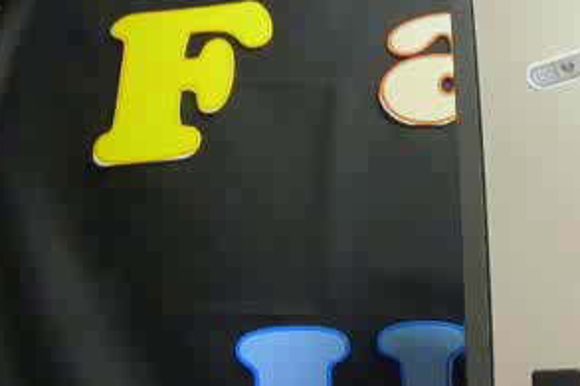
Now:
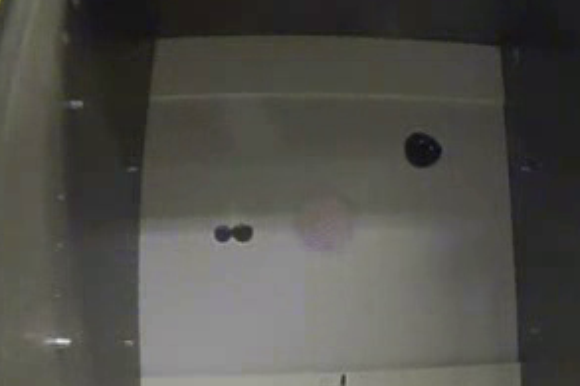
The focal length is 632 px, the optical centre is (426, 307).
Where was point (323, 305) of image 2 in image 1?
out of view
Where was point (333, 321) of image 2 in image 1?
out of view
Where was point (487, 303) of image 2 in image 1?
out of view
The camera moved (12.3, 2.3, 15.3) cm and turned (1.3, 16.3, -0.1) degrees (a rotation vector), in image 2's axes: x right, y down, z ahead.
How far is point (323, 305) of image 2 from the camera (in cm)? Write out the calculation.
Same point in image 1: out of view, so can't triangulate
Depth ~ 57.1 cm
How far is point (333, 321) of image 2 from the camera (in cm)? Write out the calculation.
Same point in image 1: out of view, so can't triangulate
Depth ~ 57.2 cm
